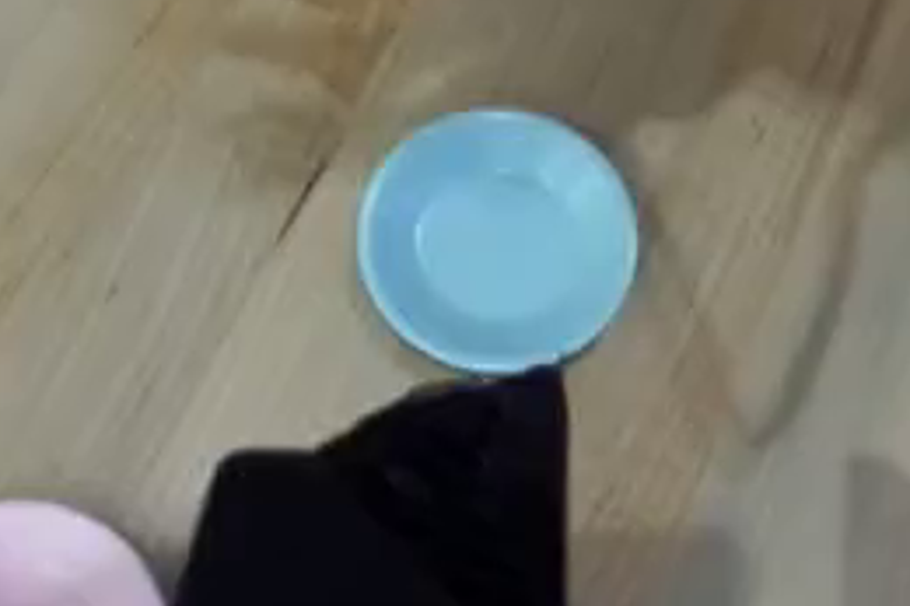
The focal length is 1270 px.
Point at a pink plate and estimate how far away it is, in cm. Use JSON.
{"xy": [40, 576], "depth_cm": 32.2}
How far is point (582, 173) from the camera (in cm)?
37.2
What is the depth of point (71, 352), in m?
0.35
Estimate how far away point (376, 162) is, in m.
0.38
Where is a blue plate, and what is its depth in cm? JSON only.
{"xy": [498, 208], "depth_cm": 37.2}
